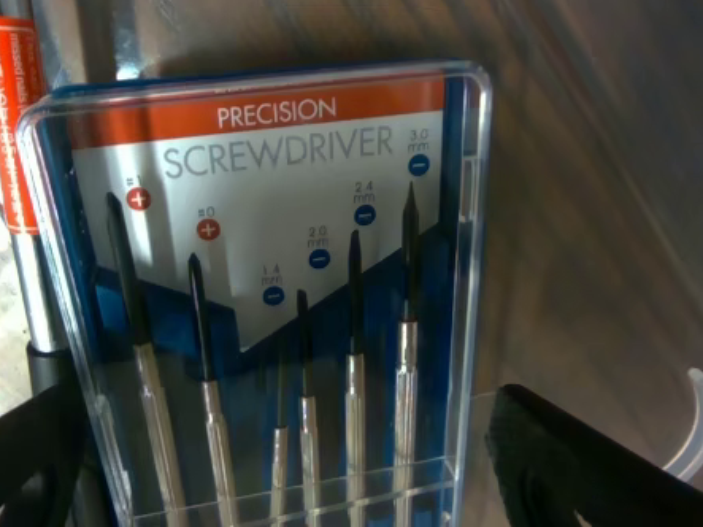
If the gripper were to line up with the screwdriver seen at x=218, y=440, would it shift left or right? Left
The gripper should point straight at the case. How far must it move in each in-plane direction, in mm? Roughly is fine. Left by 4 mm, then up by 49 mm
